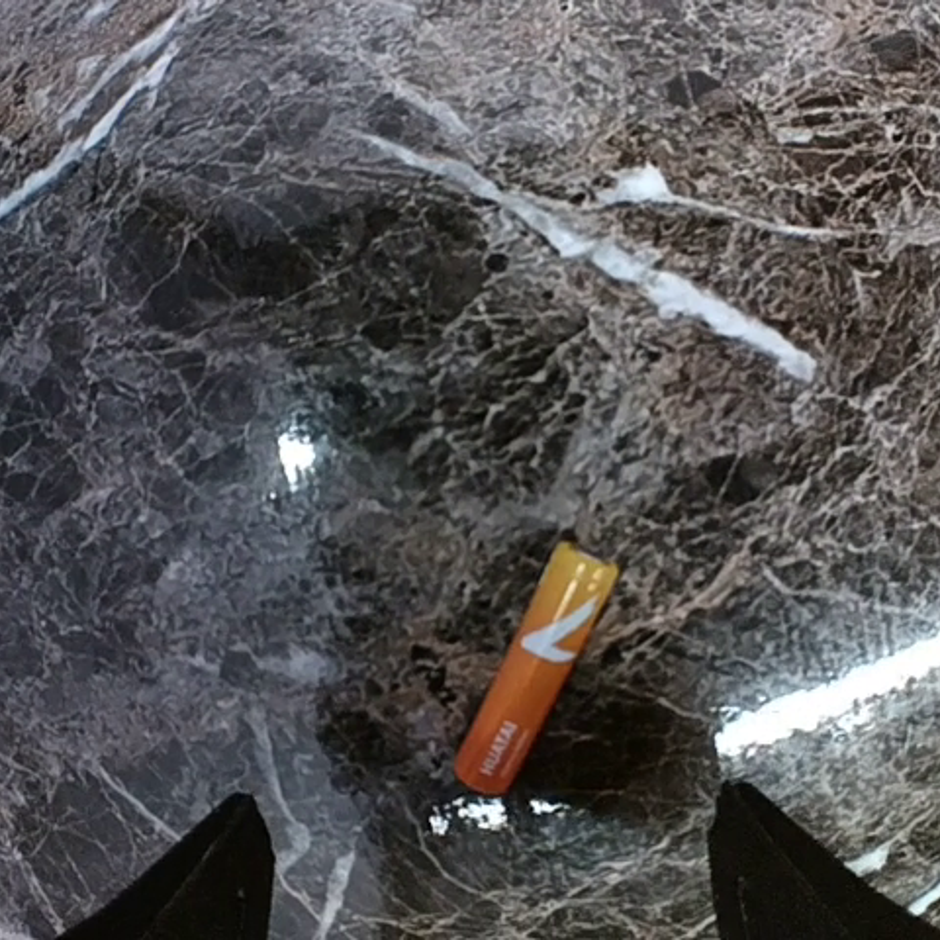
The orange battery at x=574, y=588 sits 39 mm from the gripper's fingertips.
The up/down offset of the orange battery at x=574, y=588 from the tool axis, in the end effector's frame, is 31 mm up.
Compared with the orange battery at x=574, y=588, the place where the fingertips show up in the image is lower.
